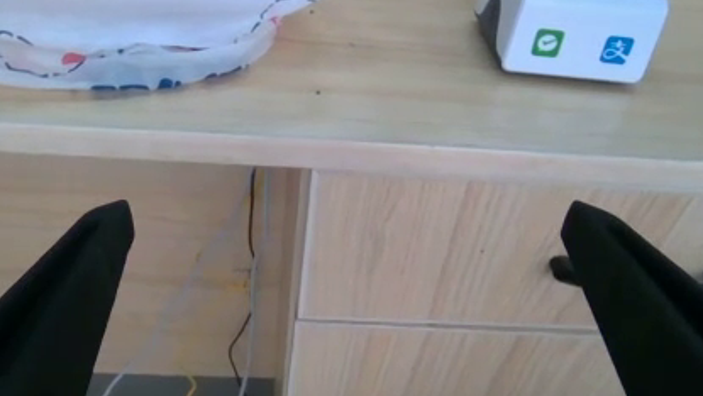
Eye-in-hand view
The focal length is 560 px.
Q1. What's the z-distance of the point at (99, 236) from the camera? (in centimeters) Reply in plain English.
A1. The camera is separated from the point at (99, 236) by 11 centimeters.

Q2. Where along the depth axis is the point at (161, 357), counting from the camera? (in centimeters) Reply in plain English.
A2. Measured from the camera, the point at (161, 357) is 111 centimeters away.

Q3. What's the distance to the point at (669, 390) from the camera position? (in centimeters) Reply in plain English.
A3. The camera's distance to the point at (669, 390) comes out to 9 centimeters.

Q4. What's the distance between the point at (161, 357) and the point at (99, 236)? (in centimeters) Reply in plain English.
A4. The distance from the point at (161, 357) to the point at (99, 236) is 111 centimeters.

Q5. Along the viewing direction, how far away is the point at (608, 134)? (in centimeters) Reply in plain English.
A5. The depth of the point at (608, 134) is 33 centimeters.

